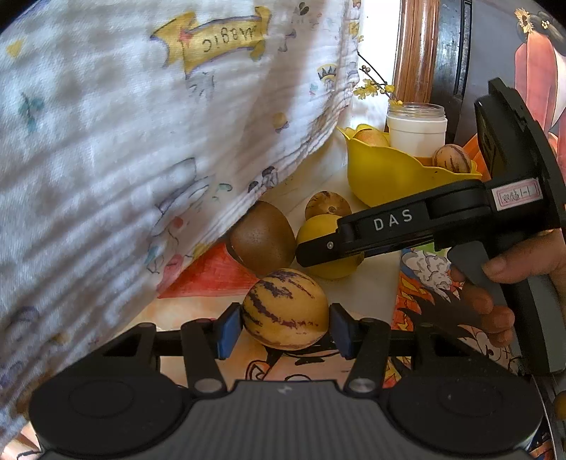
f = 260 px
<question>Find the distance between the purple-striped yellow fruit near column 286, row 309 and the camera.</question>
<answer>13.3 cm.</answer>
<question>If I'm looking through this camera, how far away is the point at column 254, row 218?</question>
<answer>Its depth is about 19.7 cm.</answer>
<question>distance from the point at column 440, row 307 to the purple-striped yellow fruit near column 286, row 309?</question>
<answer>About 15.7 cm apart.</answer>
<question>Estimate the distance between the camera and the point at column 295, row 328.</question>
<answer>Around 13.1 cm.</answer>
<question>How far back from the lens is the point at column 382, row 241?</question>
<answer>Somewhere near 13.4 cm.</answer>
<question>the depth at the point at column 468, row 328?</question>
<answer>It's roughly 18.1 cm from the lens.</answer>
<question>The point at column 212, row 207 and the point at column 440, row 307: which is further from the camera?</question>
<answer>The more distant is the point at column 440, row 307.</answer>
